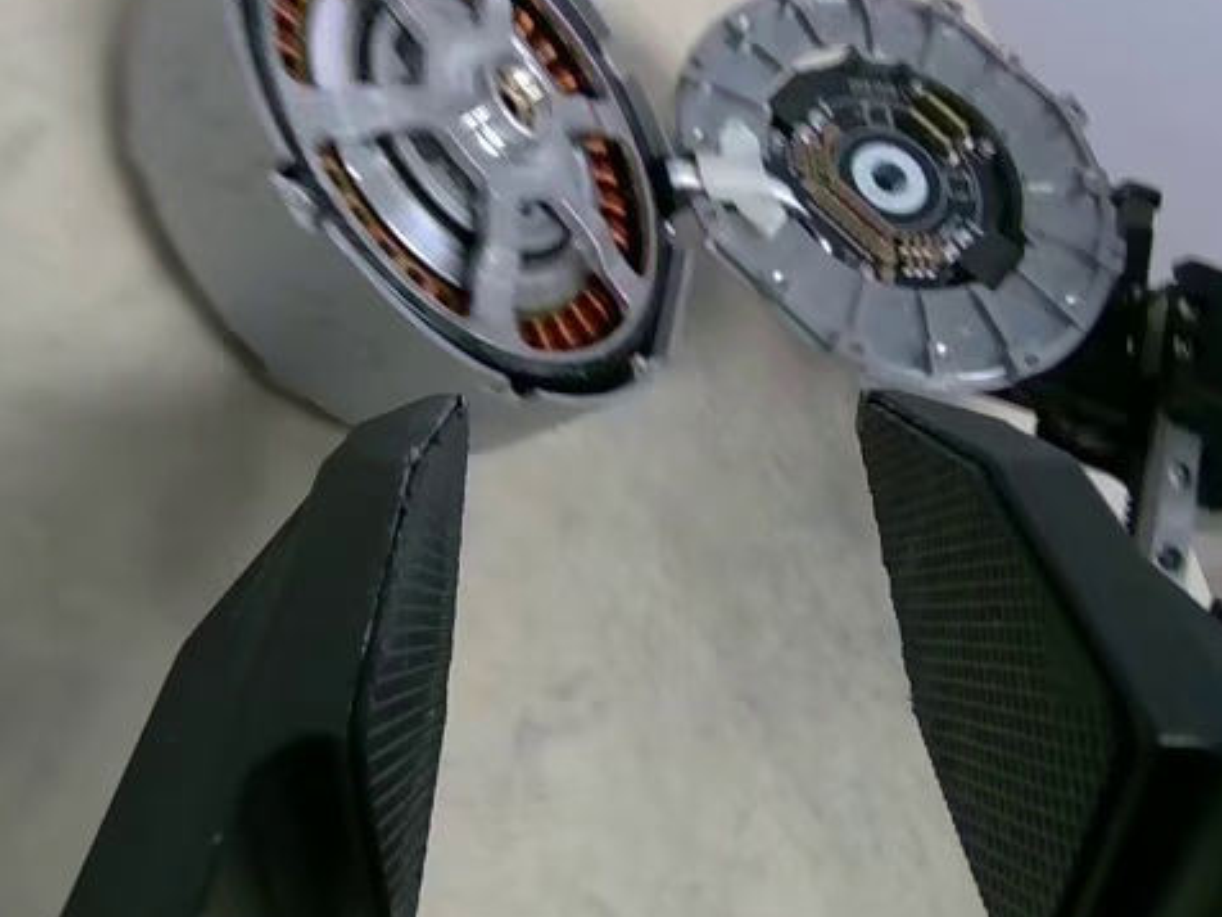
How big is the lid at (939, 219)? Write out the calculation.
Actual size ≈ 9.0 cm
Endpoints: (711, 31), (1082, 336)
Size in the image = √((1082 − 711)² + (336 − 31)²) = 480 px
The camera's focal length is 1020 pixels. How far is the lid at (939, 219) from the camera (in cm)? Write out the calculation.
Distance from the camera = focal length × actual size / size in the image = 1020 × 9.0 / 480 = 19.1 cm
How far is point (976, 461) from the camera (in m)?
0.078
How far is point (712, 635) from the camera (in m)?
0.185
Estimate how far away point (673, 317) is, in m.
0.164
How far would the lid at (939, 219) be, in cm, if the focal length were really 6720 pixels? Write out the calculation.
Distance from the camera = focal length × actual size / size in the image = 6720 × 9.0 / 480 = 126.0 cm
